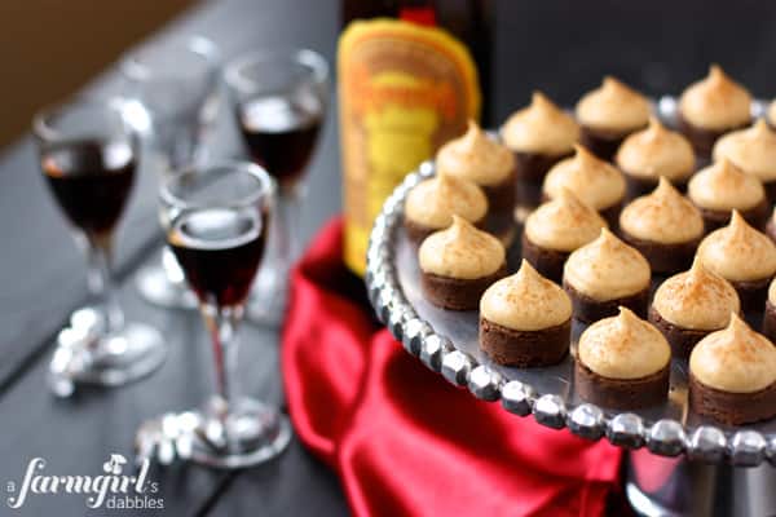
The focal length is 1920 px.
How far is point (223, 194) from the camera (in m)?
0.758
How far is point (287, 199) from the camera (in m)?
0.882
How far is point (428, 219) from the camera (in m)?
0.726
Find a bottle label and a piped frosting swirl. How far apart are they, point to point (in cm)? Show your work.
Bottle label: pixel (395, 111), depth: about 81.2 cm
Piped frosting swirl: pixel (525, 301), depth: about 66.0 cm
Gap in the image plane: about 8.9 cm
Depth gap = 81.2 - 66.0 = 15.2 cm
Total distance = sqrt(gap in the image plane^2 + depth gap^2) = sqrt(8.9^2 + 15.2^2) = 17.6 cm
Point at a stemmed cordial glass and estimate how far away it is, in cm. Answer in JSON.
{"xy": [223, 291], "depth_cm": 73.9}
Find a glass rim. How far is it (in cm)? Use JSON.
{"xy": [211, 169], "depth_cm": 76.3}
